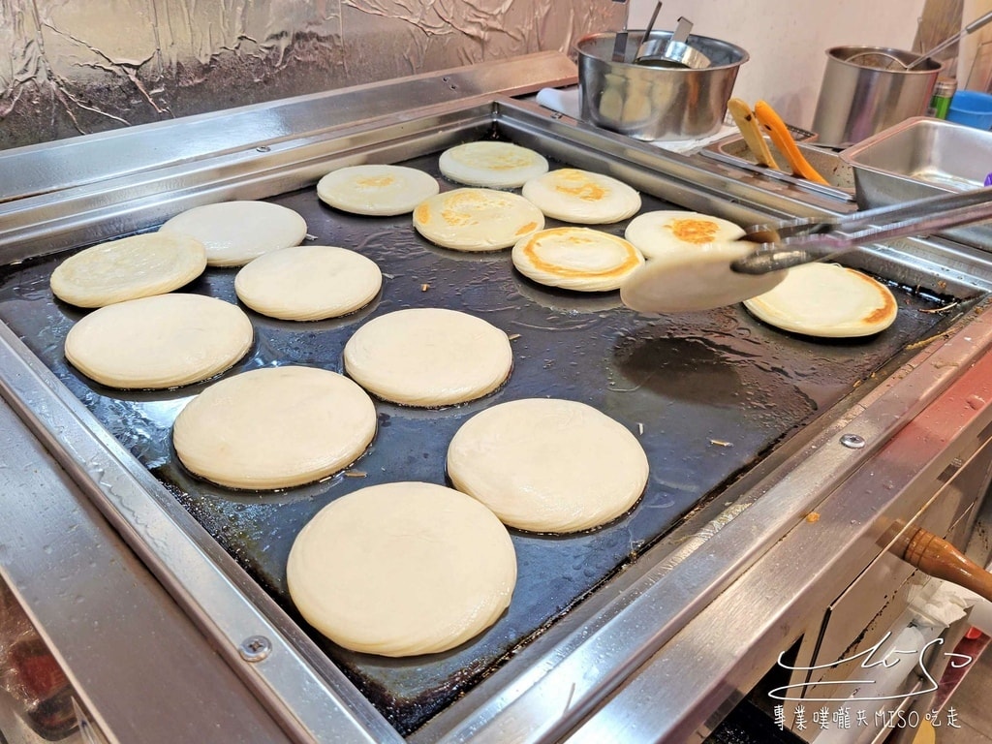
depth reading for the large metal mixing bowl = 1.37 metres.
